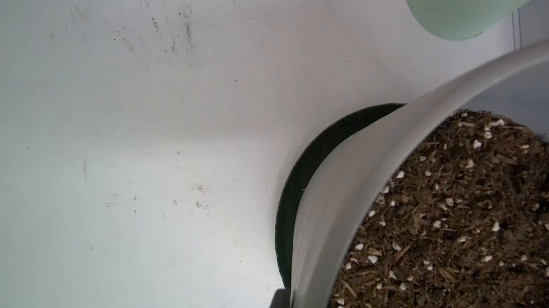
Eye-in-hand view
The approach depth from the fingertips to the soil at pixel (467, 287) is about 0.039 meters.
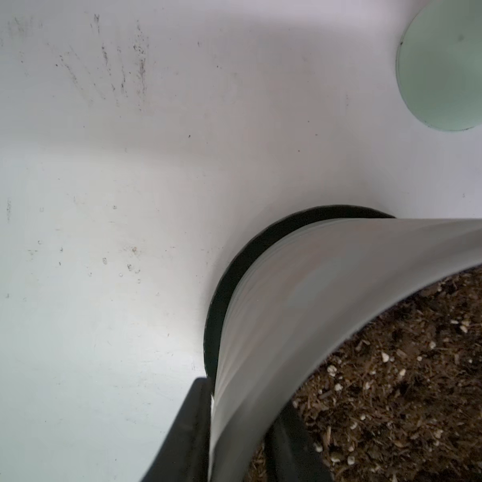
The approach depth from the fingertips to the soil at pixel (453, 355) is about 0.062 meters.
